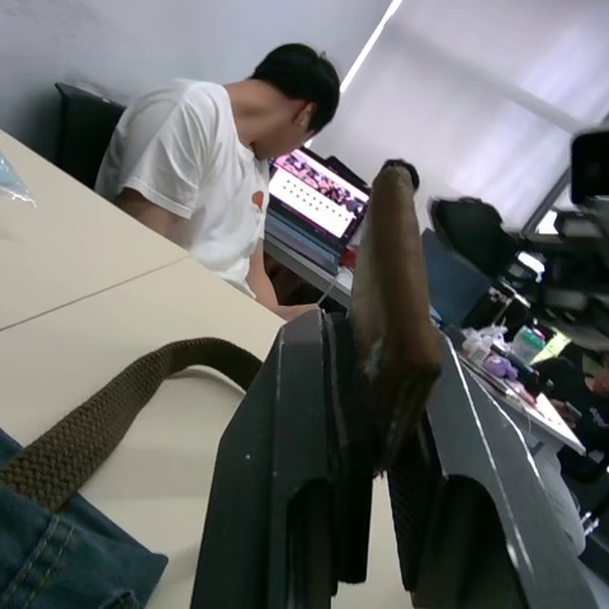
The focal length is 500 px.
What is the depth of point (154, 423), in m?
0.30
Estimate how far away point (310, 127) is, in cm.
108.9
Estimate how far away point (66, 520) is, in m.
0.20
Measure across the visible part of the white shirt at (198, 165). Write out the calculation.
Actual size ~ 36.2 cm
Endpoints: (124, 114), (264, 211)
Size in pixels = sqrt((264 - 124)**2 + (211 - 114)**2) = 170 px
